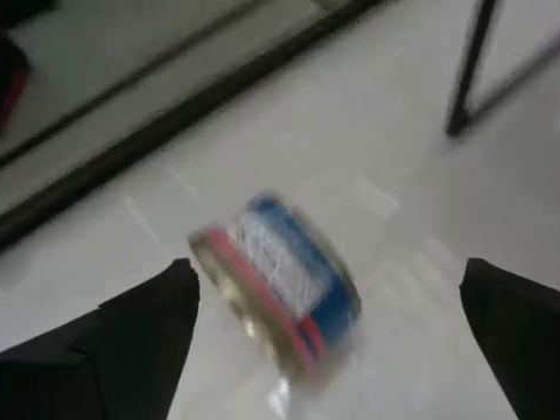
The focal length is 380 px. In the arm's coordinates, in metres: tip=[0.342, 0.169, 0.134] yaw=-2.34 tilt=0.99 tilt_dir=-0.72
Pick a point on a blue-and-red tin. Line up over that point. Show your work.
Blue-and-red tin: pixel (278, 284)
Going straight down, the gripper lands at: (331, 326)
Gap right in the picture: about -0.018 m
Gap up in the picture: about 0.010 m
Picture right, in the arm's axes = (cos(yaw), sin(yaw)) = (cos(-2.34), sin(-2.34)) = (-0.696, -0.718)
Picture up, in the arm's axes = (-sin(yaw), cos(yaw)) = (0.718, -0.696)
Move = gap right * picture right + gap up * picture up = -0.018 * (-0.696, -0.718) + 0.010 * (0.718, -0.696) = (0.020, 0.006) m
Goal = tip + move = (0.342, 0.169) + (0.020, 0.006) = (0.362, 0.175) m
Distance to move = sqrt(0.020^2 + 0.006^2) = 0.021 m
Lined up before moving (within 0.02 m)? 0.021 >= 0.02, so no
